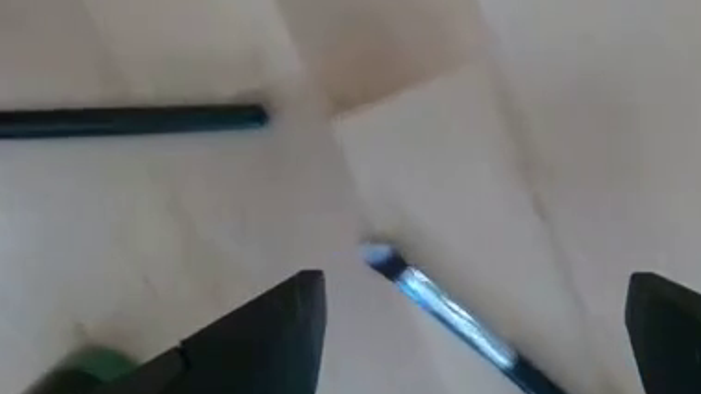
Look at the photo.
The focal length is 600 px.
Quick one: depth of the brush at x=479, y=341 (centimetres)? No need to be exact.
17

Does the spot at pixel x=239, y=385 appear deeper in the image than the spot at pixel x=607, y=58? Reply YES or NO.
NO.

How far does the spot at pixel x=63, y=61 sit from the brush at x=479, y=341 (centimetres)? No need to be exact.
14

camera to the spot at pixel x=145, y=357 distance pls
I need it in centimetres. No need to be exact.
19

